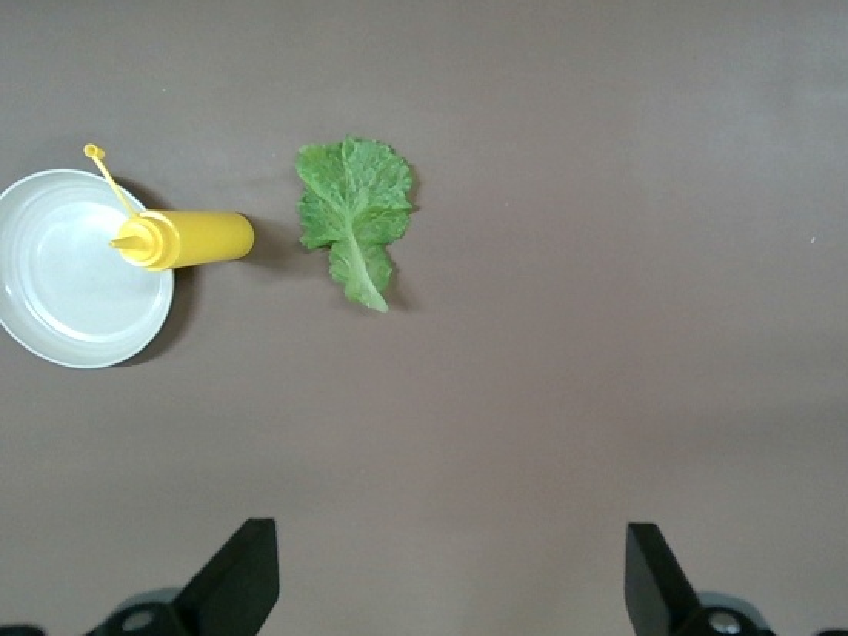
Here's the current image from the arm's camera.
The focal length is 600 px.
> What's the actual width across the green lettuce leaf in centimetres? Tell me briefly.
About 10.3 centimeters across.
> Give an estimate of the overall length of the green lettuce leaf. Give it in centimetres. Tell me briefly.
Looks like 15.7 centimeters.
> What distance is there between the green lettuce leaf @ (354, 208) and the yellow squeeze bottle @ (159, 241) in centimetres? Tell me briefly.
It's about 17.5 centimeters.
